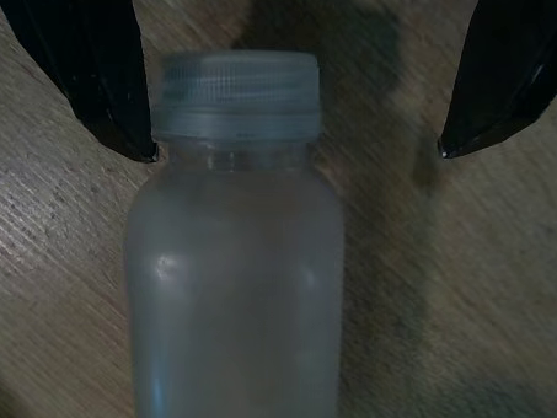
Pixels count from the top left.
> what depth is the bottle seen at (233, 314) at
(in cm) A rough figure will do. Write numbers in words.
ten centimetres
> What's the z-distance of point (171, 338) from the camera? (in cm) A rough figure will do. Write numbers in words.
ten centimetres
> Is point (122, 207) less than 6 centimetres away from where the picture was taken?
no
> depth from camera for point (550, 95)
(in cm) A rough figure will do. Write numbers in words.
eight centimetres
